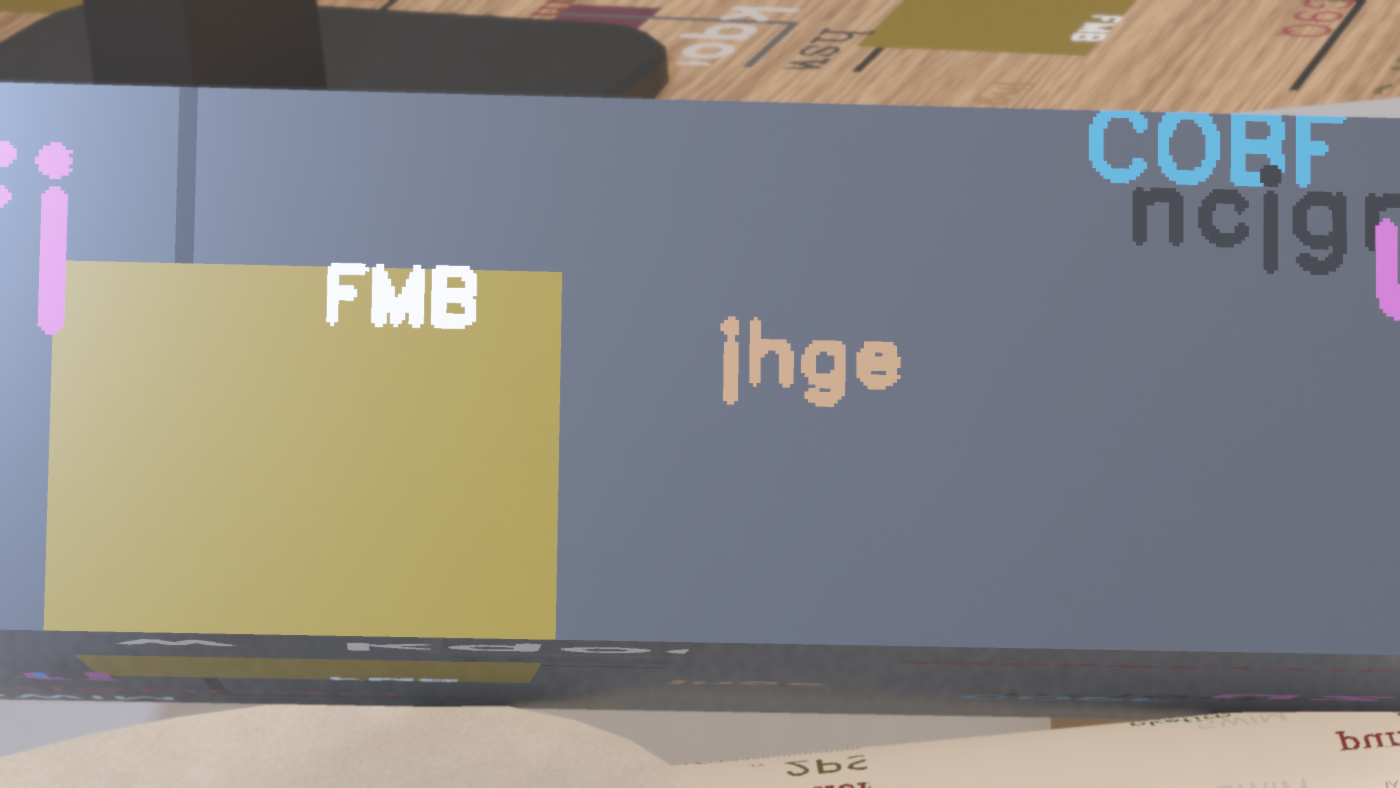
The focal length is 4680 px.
### Tell me how far into the scene the spot at pixel x=1027, y=578 sits, measured from the camera. [centimetres] Tell me briefly.
Somewhere near 48.7cm.

### If I'm looking through this camera, how far away is the spot at pixel x=1044, y=714? [centimetres] Tell me briefly.
Maybe 64.2cm.

### From this vantage point, how far off is the spot at pixel x=931, y=427? [centimetres] Tell me briefly.
48.8cm from the camera.

### In this picture, how far from the camera is the spot at pixel x=262, y=0? [centimetres] Tell me briefly.
Roughly 102.0cm from the viewpoint.

### What's the distance from my viewpoint to the spot at pixel x=163, y=105? [centimetres] Tell me briefly.
Roughly 48.6cm from the viewpoint.

### How far back from the lens is the spot at pixel x=709, y=701? [centimetres] Tell me briefly.
61.7cm.

### does the spot at pixel x=682, y=322 exceed 30cm in distance from the camera
Return a boolean.
true

